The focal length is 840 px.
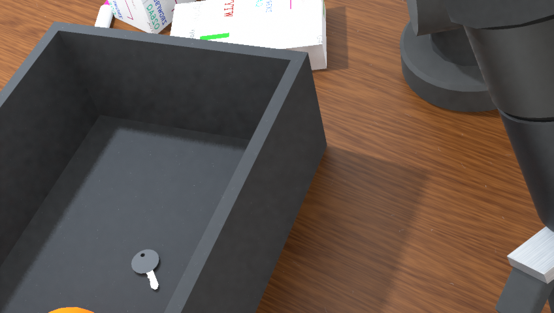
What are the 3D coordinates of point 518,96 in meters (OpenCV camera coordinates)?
(0.091, -0.023, 0.314)

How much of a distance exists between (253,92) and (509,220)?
0.819ft

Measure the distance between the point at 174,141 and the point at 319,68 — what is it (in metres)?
0.168

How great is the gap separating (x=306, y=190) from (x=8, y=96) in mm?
278

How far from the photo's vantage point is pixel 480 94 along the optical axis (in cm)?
76.6

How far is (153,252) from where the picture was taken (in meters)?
0.740

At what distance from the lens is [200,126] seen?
0.826m

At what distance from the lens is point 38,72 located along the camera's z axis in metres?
0.772

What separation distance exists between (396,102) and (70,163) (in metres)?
0.329

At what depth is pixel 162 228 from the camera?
761 mm

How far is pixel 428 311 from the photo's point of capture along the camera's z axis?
2.169 feet

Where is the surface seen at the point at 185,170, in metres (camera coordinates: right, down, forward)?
(-0.088, 0.013, 0.802)

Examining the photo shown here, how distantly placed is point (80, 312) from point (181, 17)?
38.2 cm

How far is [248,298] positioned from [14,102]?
27.8 cm

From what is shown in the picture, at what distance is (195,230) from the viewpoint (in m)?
0.753

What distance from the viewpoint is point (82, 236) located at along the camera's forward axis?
0.772 metres

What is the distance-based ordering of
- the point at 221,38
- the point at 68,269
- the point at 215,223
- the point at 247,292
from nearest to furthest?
the point at 215,223, the point at 247,292, the point at 68,269, the point at 221,38

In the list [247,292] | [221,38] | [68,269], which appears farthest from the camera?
[221,38]

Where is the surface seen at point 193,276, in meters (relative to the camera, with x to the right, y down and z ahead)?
(-0.058, 0.083, 0.577)

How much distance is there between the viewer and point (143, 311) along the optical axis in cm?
70.6

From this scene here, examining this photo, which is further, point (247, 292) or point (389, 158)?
point (389, 158)

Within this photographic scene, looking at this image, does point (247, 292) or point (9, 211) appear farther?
point (9, 211)

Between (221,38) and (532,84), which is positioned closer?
(532,84)
